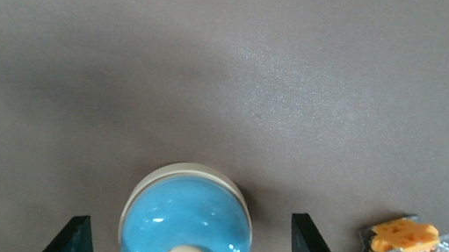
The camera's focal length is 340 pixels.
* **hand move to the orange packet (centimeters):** 9.8 right / 0.5 down / 1.6 back
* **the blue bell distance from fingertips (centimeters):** 3.1
